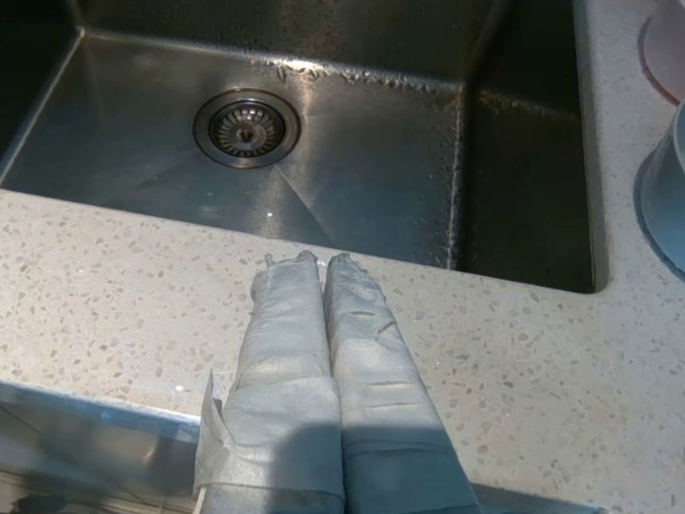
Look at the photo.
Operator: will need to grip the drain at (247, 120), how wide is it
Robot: Roughly 0.116 m
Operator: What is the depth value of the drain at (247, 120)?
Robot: Roughly 0.604 m
